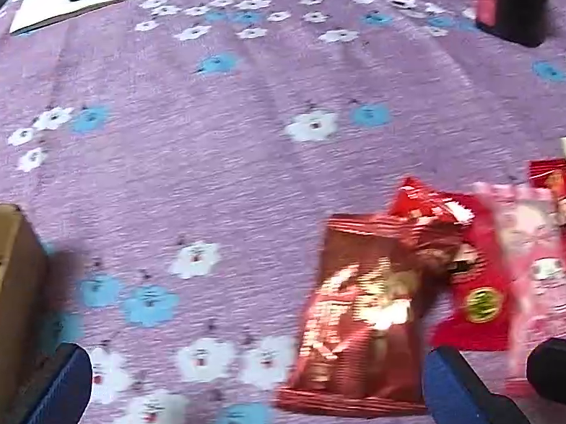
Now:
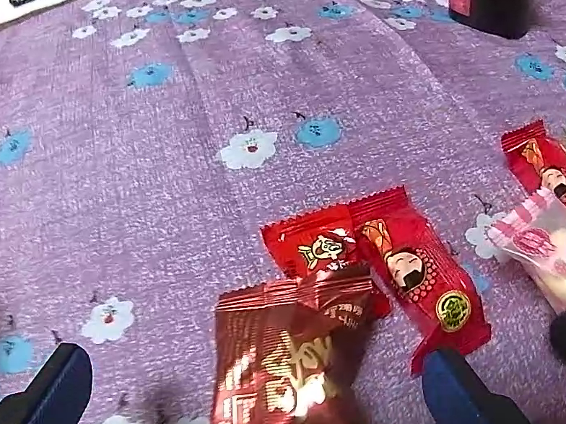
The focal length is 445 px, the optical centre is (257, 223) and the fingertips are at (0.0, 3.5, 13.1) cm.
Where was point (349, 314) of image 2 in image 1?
[437, 259]
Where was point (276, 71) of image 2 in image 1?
[330, 65]
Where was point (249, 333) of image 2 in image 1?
[353, 252]
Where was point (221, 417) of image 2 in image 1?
[312, 316]
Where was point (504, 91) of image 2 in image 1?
[523, 89]
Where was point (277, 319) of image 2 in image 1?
[380, 246]
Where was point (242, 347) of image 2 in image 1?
[345, 262]
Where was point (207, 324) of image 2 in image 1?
[286, 260]
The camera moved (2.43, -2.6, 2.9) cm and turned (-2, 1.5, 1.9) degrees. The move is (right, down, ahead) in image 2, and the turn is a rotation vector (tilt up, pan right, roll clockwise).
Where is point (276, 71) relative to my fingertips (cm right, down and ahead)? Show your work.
Same point in image 1: (330, 65)
Lens distortion: too large to triangulate
Estimated depth ≈ 22.6 cm
Right of the camera ≈ 1.0 cm
Down from the camera ≈ -8.0 cm
From the fingertips = (right, down, depth) - fingertips = (1.0, -8.0, 22.6) - (0.0, 3.5, 13.1) = (1.0, -11.5, 9.5) cm
Between the fingers? no
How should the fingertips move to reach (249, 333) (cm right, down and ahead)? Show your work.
Same point in image 1: (353, 252)
Lens distortion: small
Corrected for the turn = (353, 252) rotated by (2, -1.5, -1.9) degrees = (341, 233)
Disparity in y = 233 - 333 = -100 px
Pixels from centre = 233 - 223 = 10 px
Depth = (focal length · move down - pixels from centre · move ahead) / disparity = (445 · (-2.6) - 10 · 2.9) / (-100) = (-1157 - 29) / (-100) = -1186 / (-100) = 11.9 cm
Right of the camera = (x - centre x) · depth / focal length = (249 - 257) · 11.9 / 445 = -0.2 cm
Down from the camera = (y - centre y) · depth / focal length = (333 - 223) · 11.9 / 445 = 2.9 cm
From the fingertips = (right, down, depth) - fingertips = (-0.2, 2.9, 11.9) - (0.0, 3.5, 13.1) = (-0.2, -0.6, -1.2) cm
Between the fingers? yes
